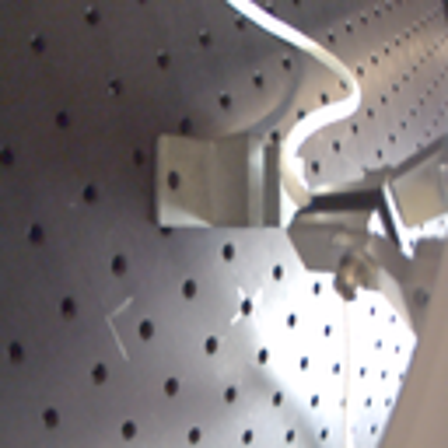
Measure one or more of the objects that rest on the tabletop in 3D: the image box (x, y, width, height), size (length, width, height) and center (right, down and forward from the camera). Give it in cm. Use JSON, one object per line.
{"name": "metal bracket", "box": [158, 136, 122, 92], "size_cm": [4.9, 3.0, 2.8], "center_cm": [-0.1, -1.3, 15.7]}

